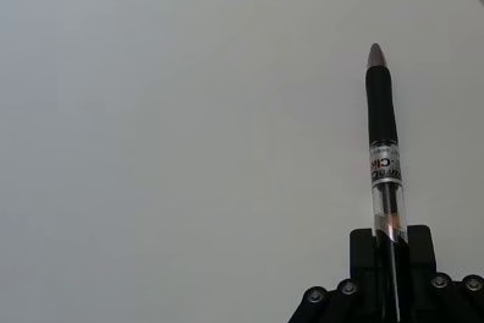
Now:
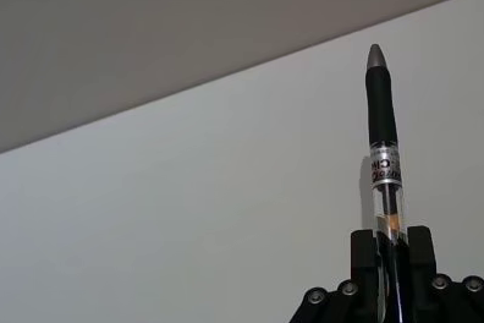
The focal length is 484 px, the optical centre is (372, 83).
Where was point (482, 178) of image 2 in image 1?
[459, 63]
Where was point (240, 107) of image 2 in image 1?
out of view
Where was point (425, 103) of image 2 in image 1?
out of view
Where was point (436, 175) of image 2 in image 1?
[402, 61]
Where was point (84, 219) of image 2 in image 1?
out of view
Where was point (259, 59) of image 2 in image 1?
out of view
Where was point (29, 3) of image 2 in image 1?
out of view
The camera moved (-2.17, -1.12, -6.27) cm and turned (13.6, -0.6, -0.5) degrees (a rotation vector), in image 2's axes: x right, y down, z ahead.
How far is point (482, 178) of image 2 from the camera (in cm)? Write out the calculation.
Match in image 1: (459, 63)
Lens distortion: small
Without the rotation = (459, 63) rotated by (-13.6, 0.6, 0.5) degrees = (466, 180)
Parallax in x = 466 - 482 = -16 px
Pixels from centre = 466 - 372 = 94 px
Depth = (focal length * move right - pixels from centre * move ahead) / parallax = (484 * (-2.17) - 94 * (-6.27)) / (-16) = (-1050.28 - (-589.38)) / (-16) = -460.9 / (-16) = 28.8 cm
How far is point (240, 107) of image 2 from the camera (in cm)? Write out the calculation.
Match in image 1: out of view, so can't triangulate
Depth by eye: about 32.5 cm
